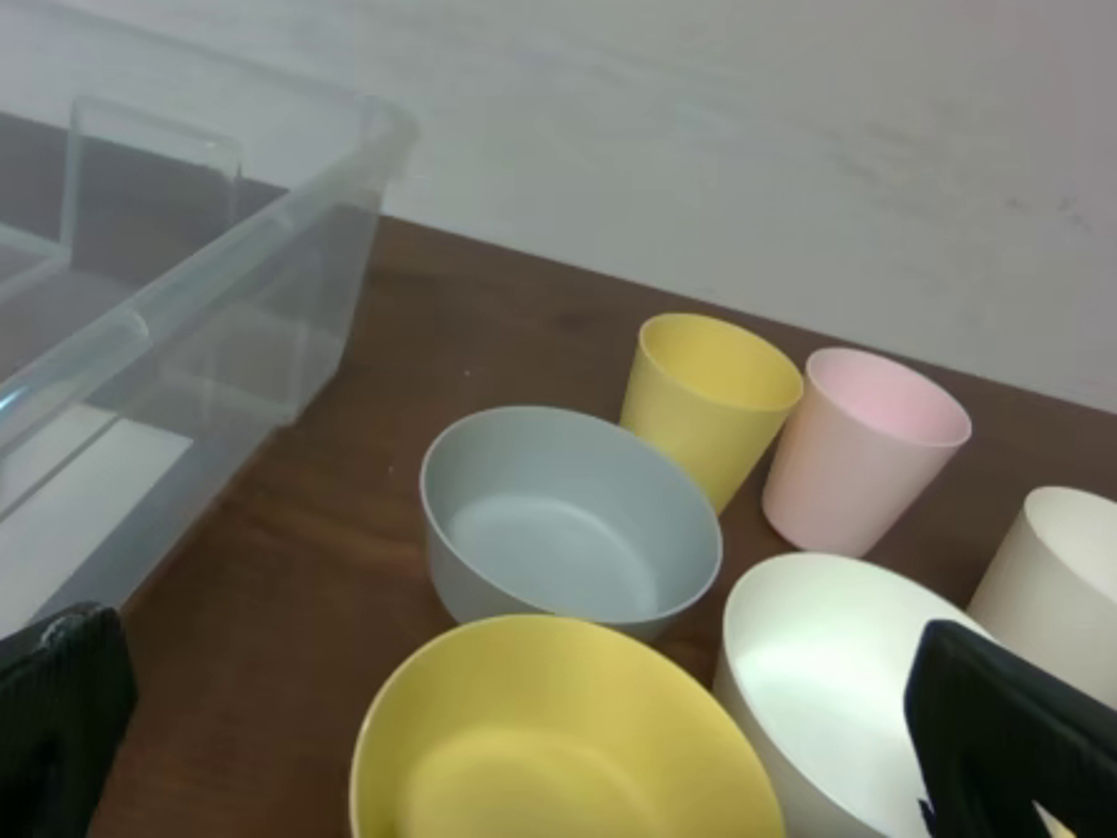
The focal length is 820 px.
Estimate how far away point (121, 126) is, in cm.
40.5
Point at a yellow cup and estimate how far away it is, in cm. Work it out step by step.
Location: (678, 420)
Edge pixels: (639, 352), (767, 444)
Apparent span = sqrt((767 - 639)^2 + (444 - 352)^2) = 158 px
Physical span ≈ 6.8 cm
Depth = focal length * physical span / apparent span = 820 * 6.8 / 158 = 35.3 cm
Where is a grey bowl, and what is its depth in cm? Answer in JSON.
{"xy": [573, 528], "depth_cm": 36.6}
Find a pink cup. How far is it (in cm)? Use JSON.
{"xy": [874, 435], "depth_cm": 34.2}
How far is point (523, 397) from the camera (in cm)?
45.0
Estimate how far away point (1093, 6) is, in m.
0.488
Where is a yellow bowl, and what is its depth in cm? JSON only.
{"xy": [540, 736], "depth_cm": 27.0}
